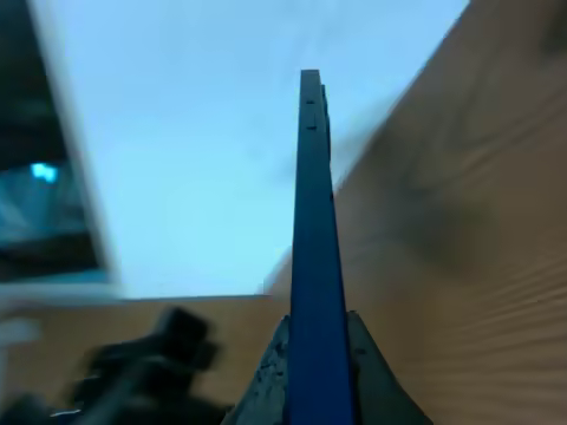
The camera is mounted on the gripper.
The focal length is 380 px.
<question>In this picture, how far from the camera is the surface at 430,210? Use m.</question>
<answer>0.385 m.</answer>
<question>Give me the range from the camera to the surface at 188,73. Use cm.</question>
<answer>38.9 cm.</answer>
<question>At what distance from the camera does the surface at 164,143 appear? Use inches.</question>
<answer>18.9 in.</answer>
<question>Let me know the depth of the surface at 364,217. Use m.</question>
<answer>0.518 m.</answer>
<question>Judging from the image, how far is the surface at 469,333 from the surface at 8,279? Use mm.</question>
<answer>972 mm.</answer>
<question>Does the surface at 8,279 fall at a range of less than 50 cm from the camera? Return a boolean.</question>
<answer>False</answer>
